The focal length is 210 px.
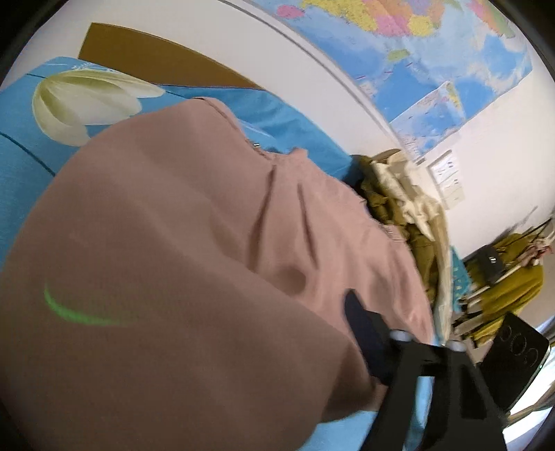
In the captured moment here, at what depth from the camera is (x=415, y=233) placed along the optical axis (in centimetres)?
39.8

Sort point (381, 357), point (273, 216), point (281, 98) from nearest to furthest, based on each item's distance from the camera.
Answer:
point (381, 357), point (273, 216), point (281, 98)

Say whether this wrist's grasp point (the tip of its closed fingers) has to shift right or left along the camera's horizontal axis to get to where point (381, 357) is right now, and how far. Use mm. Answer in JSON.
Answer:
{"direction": "right", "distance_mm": 44}

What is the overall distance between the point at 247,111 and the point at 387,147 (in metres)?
0.297

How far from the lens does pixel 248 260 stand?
0.371ft

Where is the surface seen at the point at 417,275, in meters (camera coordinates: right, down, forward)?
(0.242, 0.063, 0.307)

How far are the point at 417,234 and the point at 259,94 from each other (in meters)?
0.417

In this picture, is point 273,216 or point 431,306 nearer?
point 273,216

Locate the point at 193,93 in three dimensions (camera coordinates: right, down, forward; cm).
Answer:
(-12.4, -21.6, 24.4)

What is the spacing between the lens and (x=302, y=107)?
313 mm

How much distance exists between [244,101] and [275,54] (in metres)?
0.093

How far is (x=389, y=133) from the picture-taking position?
1.144 feet

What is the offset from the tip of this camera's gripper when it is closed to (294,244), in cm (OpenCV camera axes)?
(1.1, -3.1, 0.6)

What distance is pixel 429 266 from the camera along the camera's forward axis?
39.5cm

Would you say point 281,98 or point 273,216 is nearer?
point 273,216

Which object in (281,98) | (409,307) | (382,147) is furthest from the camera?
(382,147)

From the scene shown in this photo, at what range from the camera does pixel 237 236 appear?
114 mm

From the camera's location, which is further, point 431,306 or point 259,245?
point 431,306

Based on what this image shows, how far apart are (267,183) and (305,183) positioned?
49 millimetres

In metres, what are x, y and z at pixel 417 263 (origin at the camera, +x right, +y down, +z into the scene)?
(0.318, 0.056, 0.406)

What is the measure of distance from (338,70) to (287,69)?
0.274ft

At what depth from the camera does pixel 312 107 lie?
31.4 cm

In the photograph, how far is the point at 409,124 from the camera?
0.325m

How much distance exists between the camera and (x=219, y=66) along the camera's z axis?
23.3 centimetres

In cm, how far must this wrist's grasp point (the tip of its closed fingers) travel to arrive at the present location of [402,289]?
21.5

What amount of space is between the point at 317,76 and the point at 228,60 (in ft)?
0.474

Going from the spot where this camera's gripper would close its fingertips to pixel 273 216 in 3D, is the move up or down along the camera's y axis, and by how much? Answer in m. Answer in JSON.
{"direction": "up", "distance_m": 0.049}
